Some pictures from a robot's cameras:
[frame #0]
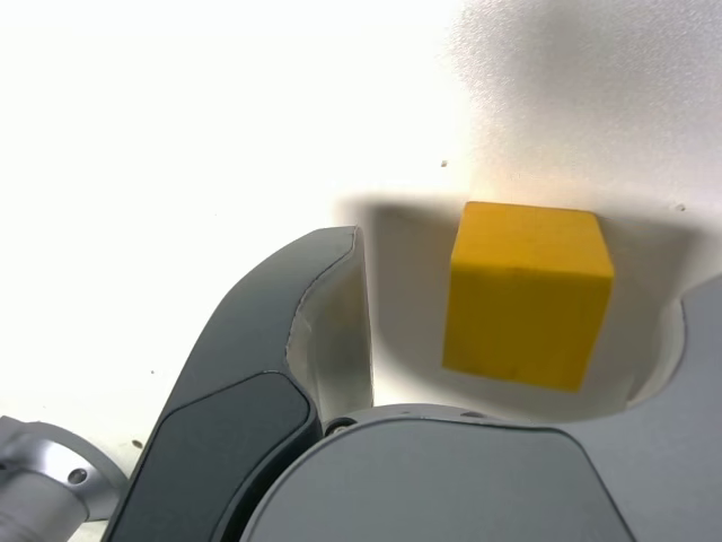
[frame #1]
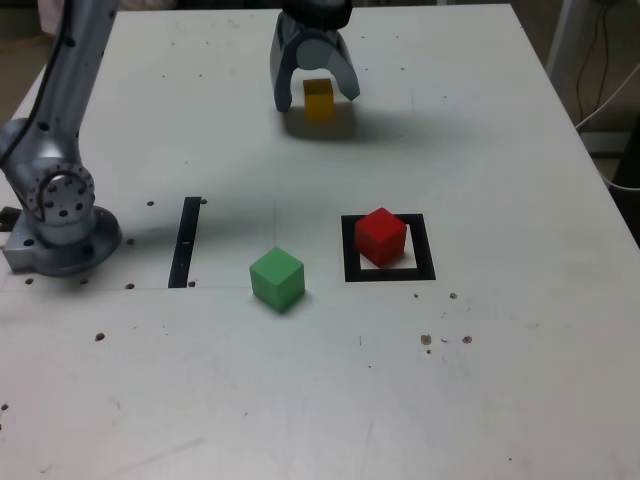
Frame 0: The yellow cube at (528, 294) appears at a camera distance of 0.11 meters.
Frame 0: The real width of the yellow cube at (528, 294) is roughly 0.04 meters.
